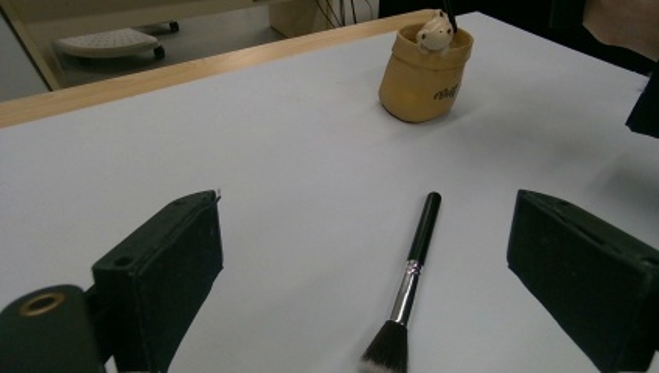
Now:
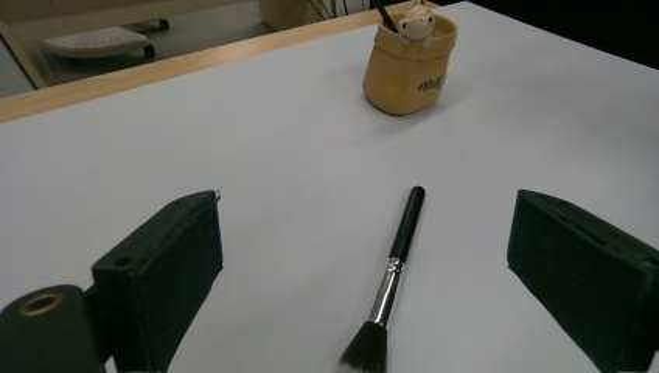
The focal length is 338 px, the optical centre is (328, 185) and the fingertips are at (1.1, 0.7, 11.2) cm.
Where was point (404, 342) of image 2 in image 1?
[424, 342]
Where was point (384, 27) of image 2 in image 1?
[402, 36]
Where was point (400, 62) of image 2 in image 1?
[417, 71]
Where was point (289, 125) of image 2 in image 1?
[306, 129]
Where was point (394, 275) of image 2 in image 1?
[413, 277]
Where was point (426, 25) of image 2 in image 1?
[445, 37]
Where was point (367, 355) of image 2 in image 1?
[390, 352]
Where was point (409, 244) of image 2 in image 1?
[427, 248]
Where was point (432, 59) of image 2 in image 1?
[449, 69]
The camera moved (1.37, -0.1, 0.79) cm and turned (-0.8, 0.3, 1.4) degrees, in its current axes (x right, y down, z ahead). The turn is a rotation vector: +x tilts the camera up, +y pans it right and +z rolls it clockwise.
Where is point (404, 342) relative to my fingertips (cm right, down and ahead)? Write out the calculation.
In image 1: (424, 342)
Lens distortion: small
With the camera's turn undone = (424, 342) rotated by (0.8, -0.3, -1.4) degrees = (425, 334)
Shift in x = 425 - 404 = 21 px
Pixels from centre = 425 - 328 = 97 px
Depth = (focal length * move right - pixels from centre * move ahead) / shift = (338 * 1.37 - 97 * 0.79) / 21 = (463.06 - 76.63) / 21 = 386.43 / 21 = 18.4 cm
Right of the camera = (x - centre x) * depth / focal length = (404 - 328) * 18.4 / 338 = 4.1 cm
Down from the camera = (y - centre y) * depth / focal length = (342 - 185) * 18.4 / 338 = 8.5 cm
From the fingertips = (right, down, depth) - fingertips = (4.1, 8.5, 18.4) - (1.1, 0.7, 11.2) = (3.0, 7.8, 7.2) cm
Between the fingers? no
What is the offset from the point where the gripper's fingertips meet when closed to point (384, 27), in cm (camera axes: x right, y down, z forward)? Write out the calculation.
In image 1: (402, 36)
Lens distortion: small
With the camera's turn undone = (402, 36) rotated by (0.8, -0.3, -1.4) degrees = (397, 29)
Shift in x = 397 - 384 = 13 px
Pixels from centre = 397 - 328 = 69 px
Depth = (focal length * move right - pixels from centre * move ahead) / shift = (338 * 1.37 - 69 * 0.79) / 13 = (463.06 - 54.51) / 13 = 408.55 / 13 = 31.4 cm
Right of the camera ~ 5.3 cm
Down from the camera ~ -14.9 cm
From the fingertips = (right, down, depth) - fingertips = (5.3, -14.9, 31.4) - (1.1, 0.7, 11.2) = (4.2, -15.6, 20.2) cm
Between the fingers? no
